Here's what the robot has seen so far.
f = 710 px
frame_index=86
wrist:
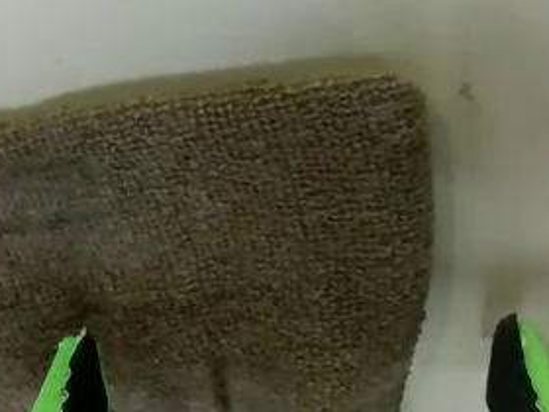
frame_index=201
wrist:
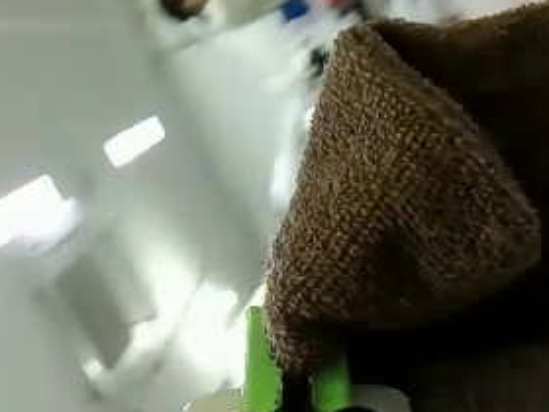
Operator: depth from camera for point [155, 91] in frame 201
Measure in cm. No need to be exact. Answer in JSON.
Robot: {"value_cm": 579}
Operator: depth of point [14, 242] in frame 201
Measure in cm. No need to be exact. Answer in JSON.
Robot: {"value_cm": 287}
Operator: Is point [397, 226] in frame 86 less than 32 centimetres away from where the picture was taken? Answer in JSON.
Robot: {"value": true}
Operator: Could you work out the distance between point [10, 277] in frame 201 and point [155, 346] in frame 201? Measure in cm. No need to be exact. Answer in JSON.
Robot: {"value_cm": 113}
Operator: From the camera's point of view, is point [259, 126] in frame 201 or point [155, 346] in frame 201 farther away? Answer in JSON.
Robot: {"value": "point [259, 126] in frame 201"}
